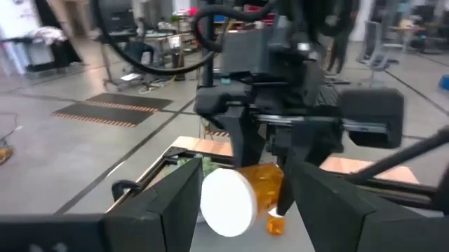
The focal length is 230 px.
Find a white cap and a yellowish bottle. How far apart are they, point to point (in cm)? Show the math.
White cap: at (228, 205), depth ≈ 15.2 cm
Yellowish bottle: at (240, 191), depth ≈ 14.7 cm
Difference across the image ≈ 1.4 cm
Depth difference = 15.2 - 14.7 = 0.5 cm
Distance = √(difference across the image² + depth difference²) = √(1.4² + 0.5²) = 1.5 cm
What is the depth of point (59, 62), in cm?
453.3
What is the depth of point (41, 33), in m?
4.042
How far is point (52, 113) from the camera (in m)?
3.161
